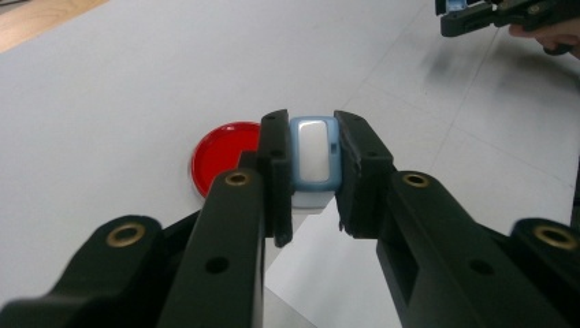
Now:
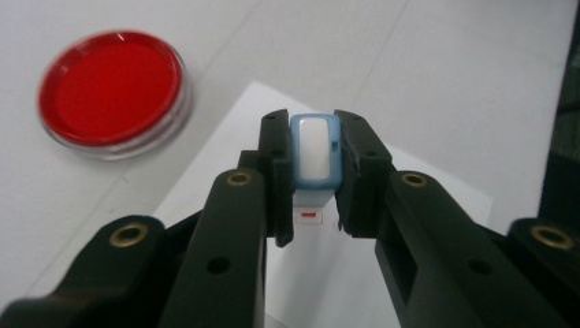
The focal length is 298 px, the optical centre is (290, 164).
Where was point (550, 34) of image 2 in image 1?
[562, 160]
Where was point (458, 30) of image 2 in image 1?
[494, 148]
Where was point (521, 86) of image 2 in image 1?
[543, 199]
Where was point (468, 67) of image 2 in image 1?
[502, 178]
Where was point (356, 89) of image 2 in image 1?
hidden
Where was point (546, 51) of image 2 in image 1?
[560, 173]
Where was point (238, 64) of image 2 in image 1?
hidden
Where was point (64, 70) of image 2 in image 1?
[208, 145]
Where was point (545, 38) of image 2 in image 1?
[558, 163]
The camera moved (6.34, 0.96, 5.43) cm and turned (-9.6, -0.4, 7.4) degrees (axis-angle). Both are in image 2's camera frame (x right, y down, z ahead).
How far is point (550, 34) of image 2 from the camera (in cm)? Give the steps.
In image 1: (562, 160)
Lens distortion: small
Without the rotation = (562, 160) rotated by (9.6, 0.4, -7.4) degrees = (567, 73)
Parallax in y = 73 - 34 = 39 px
Pixels from centre = 73 - 164 = -91 px
Depth = (focal length * move down - pixels from centre * move ahead) / parallax = (298 * 0.96 - (-91) * 5.43) / 39 = (286.08 - (-494.13)) / 39 = 780.21 / 39 = 20.0 cm
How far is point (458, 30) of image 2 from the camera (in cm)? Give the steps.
In image 1: (494, 148)
Lens distortion: small
Without the rotation = (494, 148) rotated by (9.6, 0.4, -7.4) degrees = (496, 69)
Parallax in y = 69 - 30 = 39 px
Pixels from centre = 69 - 164 = -95 px
Depth = (focal length * move down - pixels from centre * move ahead) / parallax = (298 * 0.96 - (-95) * 5.43) / 39 = (286.08 - (-515.85)) / 39 = 801.93 / 39 = 20.6 cm
